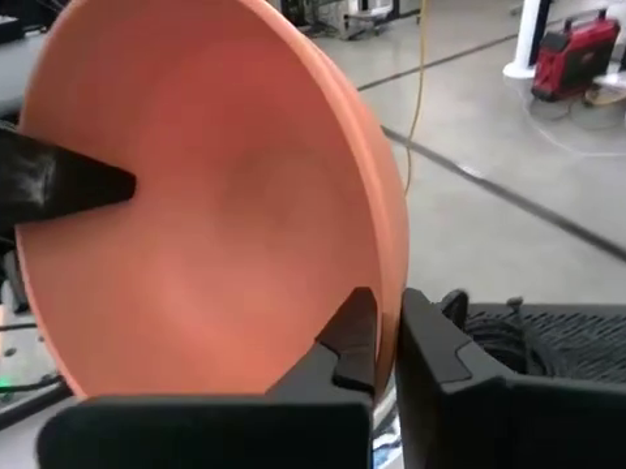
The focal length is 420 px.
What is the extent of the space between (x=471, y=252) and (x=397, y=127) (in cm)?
114.7

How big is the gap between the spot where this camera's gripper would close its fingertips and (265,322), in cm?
6.5

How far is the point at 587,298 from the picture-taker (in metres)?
1.39

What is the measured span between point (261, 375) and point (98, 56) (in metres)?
0.12

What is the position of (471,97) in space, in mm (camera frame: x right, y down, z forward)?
(1057, -915, 2756)

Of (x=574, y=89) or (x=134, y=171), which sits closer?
(x=134, y=171)

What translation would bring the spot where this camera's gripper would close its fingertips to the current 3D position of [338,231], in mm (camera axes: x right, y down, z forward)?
(-6, -20, 39)

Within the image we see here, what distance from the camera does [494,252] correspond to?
1604 mm

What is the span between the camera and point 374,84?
3062mm

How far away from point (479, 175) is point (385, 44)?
6.973ft

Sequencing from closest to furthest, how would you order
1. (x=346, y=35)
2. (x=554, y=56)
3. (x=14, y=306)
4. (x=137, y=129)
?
(x=137, y=129) < (x=14, y=306) < (x=554, y=56) < (x=346, y=35)

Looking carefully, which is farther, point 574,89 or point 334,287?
point 574,89

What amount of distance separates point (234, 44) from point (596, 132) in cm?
269.6

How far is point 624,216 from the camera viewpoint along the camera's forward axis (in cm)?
169.5

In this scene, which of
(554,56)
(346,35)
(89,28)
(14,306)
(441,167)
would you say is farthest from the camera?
(346,35)

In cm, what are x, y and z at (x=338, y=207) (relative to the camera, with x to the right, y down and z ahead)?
(0.9, -0.9, 14.7)

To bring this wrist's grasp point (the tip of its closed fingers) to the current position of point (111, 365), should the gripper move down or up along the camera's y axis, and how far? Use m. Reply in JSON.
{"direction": "down", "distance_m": 0.029}

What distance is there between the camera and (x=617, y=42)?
100.34 inches

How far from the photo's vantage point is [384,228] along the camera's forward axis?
8.6 centimetres

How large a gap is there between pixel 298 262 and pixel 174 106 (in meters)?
0.08

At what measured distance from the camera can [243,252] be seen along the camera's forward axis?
0.570ft

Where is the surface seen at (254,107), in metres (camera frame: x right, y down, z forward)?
(-0.021, -0.046, 0.155)

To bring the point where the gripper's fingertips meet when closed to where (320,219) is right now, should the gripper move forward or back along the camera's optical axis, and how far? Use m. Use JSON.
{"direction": "forward", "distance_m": 0.045}

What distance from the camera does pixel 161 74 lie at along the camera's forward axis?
0.16 meters

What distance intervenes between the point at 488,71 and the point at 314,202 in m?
3.44

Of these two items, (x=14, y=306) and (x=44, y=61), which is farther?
(x=14, y=306)

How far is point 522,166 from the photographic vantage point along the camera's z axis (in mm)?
2065
